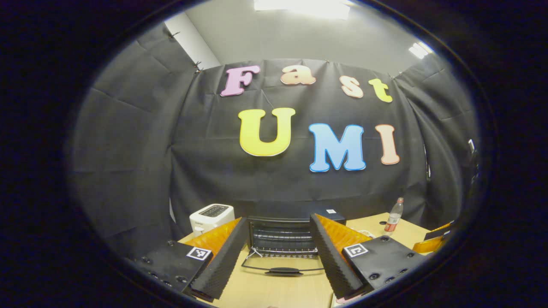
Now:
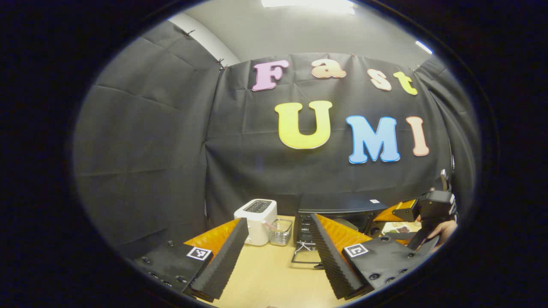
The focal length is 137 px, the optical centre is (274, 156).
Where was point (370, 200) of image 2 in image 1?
[327, 210]
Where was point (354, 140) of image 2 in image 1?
[316, 148]
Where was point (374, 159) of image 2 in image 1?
[337, 167]
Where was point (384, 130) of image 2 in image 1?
[349, 139]
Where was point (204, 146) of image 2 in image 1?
[169, 149]
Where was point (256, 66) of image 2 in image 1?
[228, 71]
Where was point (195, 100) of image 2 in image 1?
[166, 103]
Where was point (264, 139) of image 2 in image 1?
[226, 144]
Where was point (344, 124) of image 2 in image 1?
[307, 132]
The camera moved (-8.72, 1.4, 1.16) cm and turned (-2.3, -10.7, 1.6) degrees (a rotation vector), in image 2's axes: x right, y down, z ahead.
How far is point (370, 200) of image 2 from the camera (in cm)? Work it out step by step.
Same point in image 1: (327, 210)
Lens distortion: too large to triangulate
Depth ≈ 41.7 cm
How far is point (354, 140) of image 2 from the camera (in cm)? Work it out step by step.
Same point in image 1: (316, 148)
Lens distortion: too large to triangulate
Depth ≈ 68.3 cm
